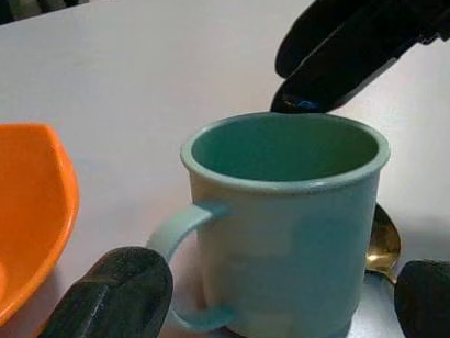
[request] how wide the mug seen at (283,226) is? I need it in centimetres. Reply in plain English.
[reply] The mug seen at (283,226) measures 7.7 centimetres across.
